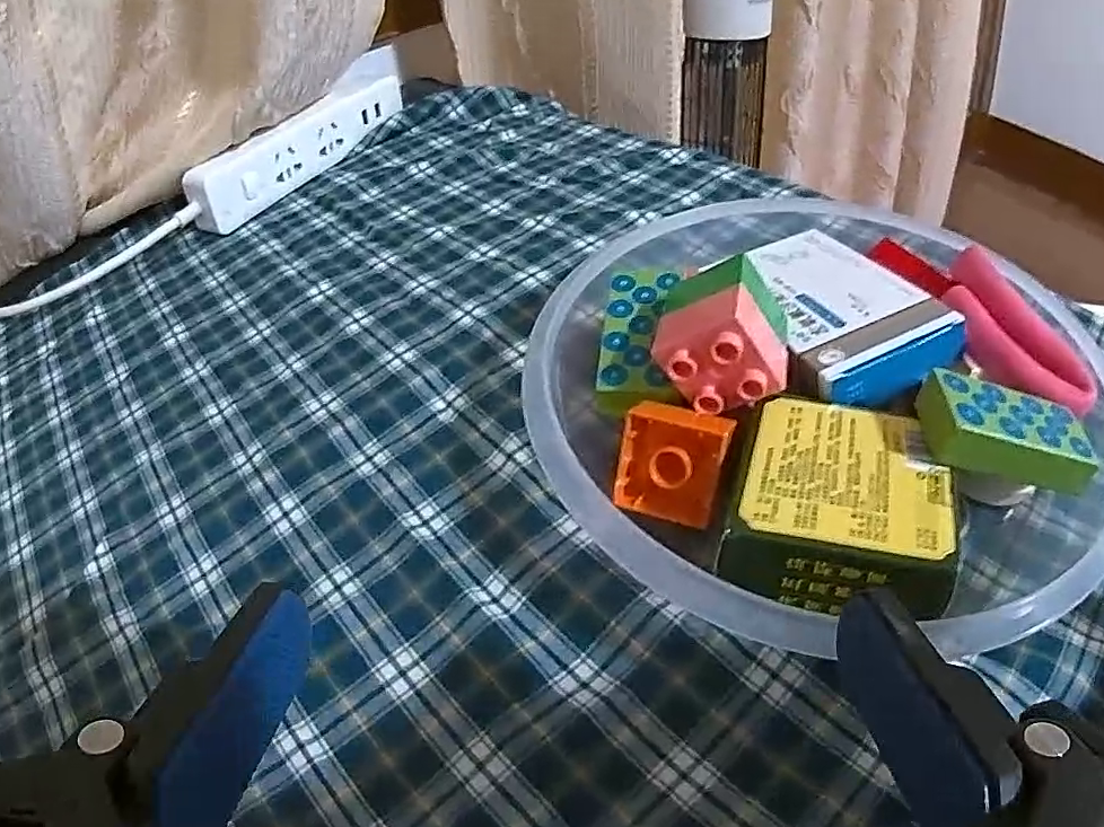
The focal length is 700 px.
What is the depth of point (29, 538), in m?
0.228
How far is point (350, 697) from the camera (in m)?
0.182
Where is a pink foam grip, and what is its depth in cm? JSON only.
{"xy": [1027, 335], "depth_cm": 21.4}
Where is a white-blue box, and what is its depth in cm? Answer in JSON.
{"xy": [862, 325], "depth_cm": 22.8}
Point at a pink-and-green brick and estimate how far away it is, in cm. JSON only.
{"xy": [721, 342], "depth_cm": 20.1}
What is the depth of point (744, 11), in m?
0.577
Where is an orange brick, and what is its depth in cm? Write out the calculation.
Pixel: (673, 463)
Endpoints: (658, 520), (683, 407)
Size in pixels = √((683 - 658)² + (520 - 407)²) = 116 px
Physical size ≈ 3.7 cm
Depth = focal length × physical size / size in pixels = 700 × 3.7 / 116 = 22.3 cm
